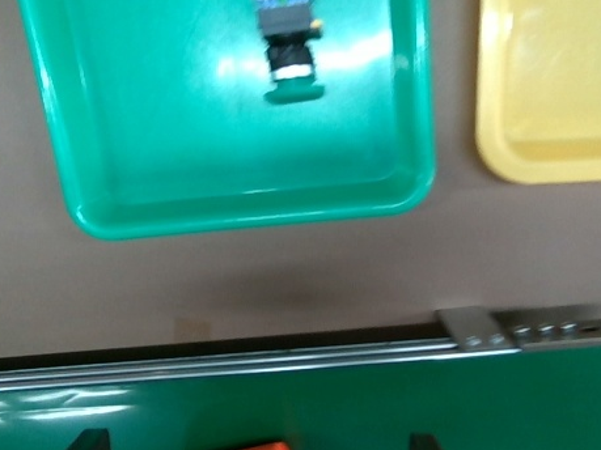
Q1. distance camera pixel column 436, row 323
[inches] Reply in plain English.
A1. The z-distance from the camera to pixel column 436, row 323 is 15 inches.

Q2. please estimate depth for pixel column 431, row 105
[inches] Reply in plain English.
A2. The range from the camera to pixel column 431, row 105 is 13 inches.

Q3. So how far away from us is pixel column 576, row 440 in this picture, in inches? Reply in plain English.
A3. Pixel column 576, row 440 sits 13 inches from the camera.

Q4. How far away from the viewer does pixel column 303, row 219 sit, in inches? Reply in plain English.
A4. The camera is separated from pixel column 303, row 219 by 14 inches.

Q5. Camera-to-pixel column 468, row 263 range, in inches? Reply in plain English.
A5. The camera is separated from pixel column 468, row 263 by 15 inches.

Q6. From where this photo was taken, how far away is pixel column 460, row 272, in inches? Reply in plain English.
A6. In camera coordinates, pixel column 460, row 272 has a depth of 15 inches.

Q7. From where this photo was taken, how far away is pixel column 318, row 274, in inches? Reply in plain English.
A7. The depth at pixel column 318, row 274 is 15 inches.

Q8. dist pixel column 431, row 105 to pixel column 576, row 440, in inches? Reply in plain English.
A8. Between pixel column 431, row 105 and pixel column 576, row 440, the distance is 10 inches.

